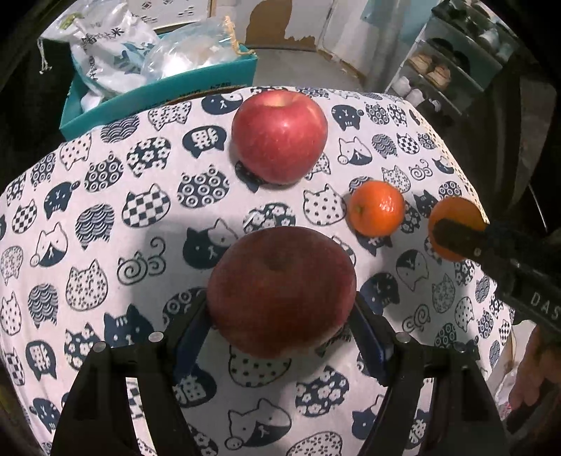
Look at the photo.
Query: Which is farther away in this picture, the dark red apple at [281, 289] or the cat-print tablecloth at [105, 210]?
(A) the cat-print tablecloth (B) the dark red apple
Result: (A)
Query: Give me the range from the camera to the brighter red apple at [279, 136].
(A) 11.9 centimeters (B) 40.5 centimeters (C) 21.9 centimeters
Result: (A)
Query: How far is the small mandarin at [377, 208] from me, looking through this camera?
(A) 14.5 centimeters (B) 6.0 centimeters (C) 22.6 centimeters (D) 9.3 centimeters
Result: (A)
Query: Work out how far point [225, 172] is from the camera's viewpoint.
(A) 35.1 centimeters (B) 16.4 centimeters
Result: (B)
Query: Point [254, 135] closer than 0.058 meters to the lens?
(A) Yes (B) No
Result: (B)
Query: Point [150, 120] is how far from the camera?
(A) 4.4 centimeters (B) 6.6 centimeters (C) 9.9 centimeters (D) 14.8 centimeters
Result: (D)
